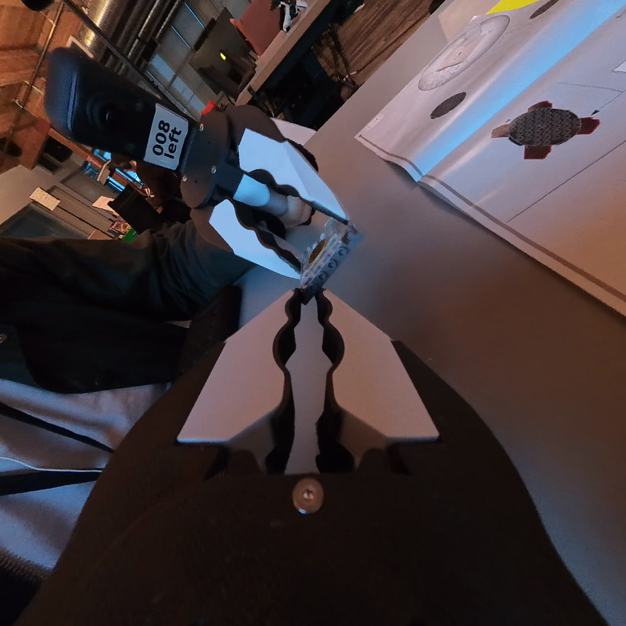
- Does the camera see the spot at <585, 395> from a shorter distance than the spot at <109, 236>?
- yes
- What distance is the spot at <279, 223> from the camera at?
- 245 millimetres
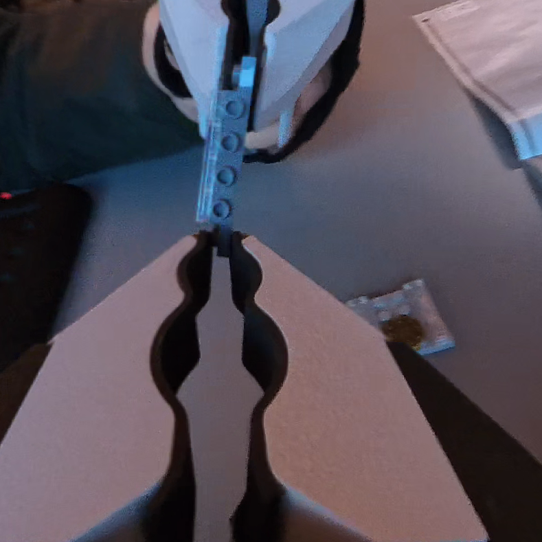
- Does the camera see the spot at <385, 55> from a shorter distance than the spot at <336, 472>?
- no
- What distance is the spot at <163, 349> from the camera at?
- 94 millimetres
